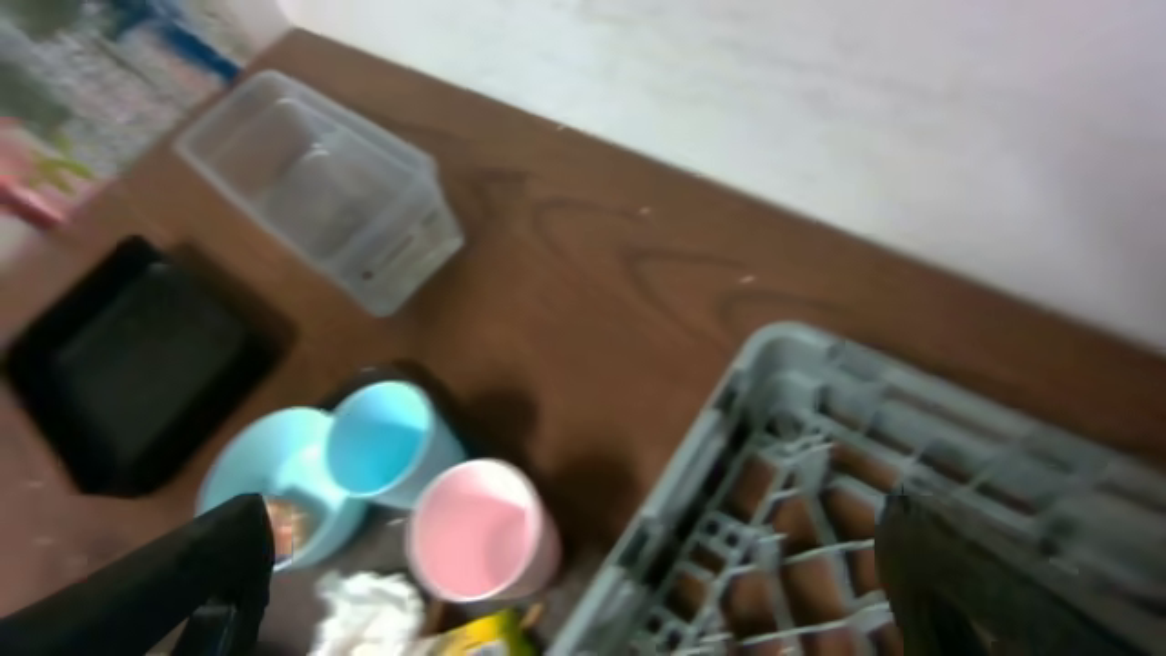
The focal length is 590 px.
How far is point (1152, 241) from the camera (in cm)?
32.1
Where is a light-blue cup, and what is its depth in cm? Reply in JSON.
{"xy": [394, 447], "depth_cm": 40.4}
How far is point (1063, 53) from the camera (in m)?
0.282
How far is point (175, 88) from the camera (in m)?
0.814
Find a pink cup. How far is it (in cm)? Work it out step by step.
Position in the image: (483, 534)
Edge pixels: (477, 460), (487, 598)
Size in pixels = sqrt((487 - 477)^2 + (598 - 460)^2) = 138 px
Actual size ≈ 8.4 cm
Distance from the camera = focal length * actual size / size in pixels = 590 * 8.4 / 138 = 35.9 cm
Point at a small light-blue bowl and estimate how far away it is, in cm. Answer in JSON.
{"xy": [268, 463], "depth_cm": 46.4}
